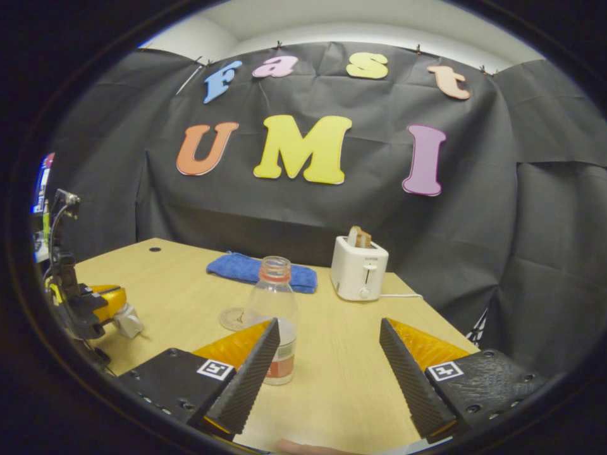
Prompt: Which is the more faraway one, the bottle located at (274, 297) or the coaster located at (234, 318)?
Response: coaster

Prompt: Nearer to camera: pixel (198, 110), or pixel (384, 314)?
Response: pixel (384, 314)

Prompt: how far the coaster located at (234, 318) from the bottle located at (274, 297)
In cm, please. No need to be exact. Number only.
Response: 28

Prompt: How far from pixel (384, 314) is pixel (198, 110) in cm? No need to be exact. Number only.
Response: 138

